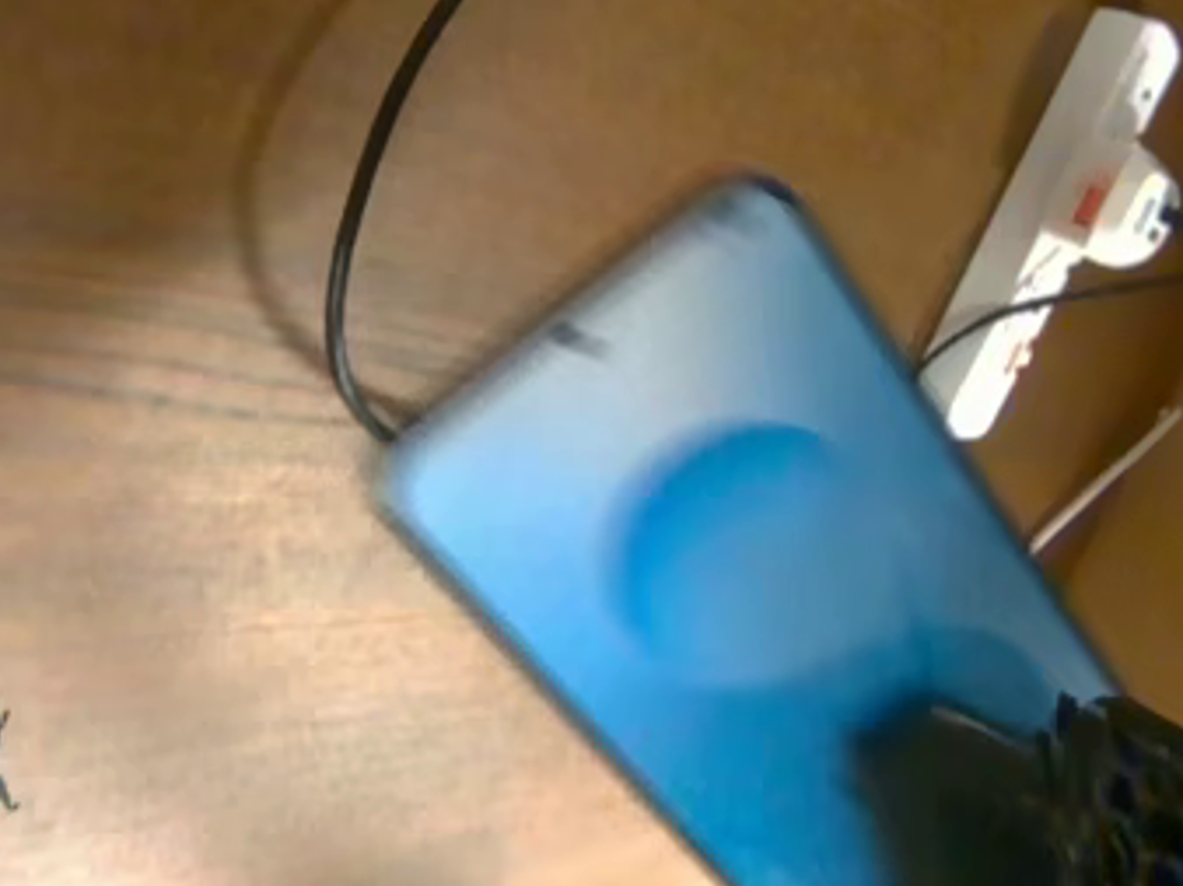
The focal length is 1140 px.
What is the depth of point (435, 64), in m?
0.289
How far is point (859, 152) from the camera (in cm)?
43.1
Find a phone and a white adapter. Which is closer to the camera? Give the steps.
Phone: at (691, 495), depth ≈ 17.1 cm
White adapter: at (1086, 197), depth ≈ 48.5 cm
Depths: 17.1 < 48.5
Answer: phone
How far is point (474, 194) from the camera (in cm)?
31.6
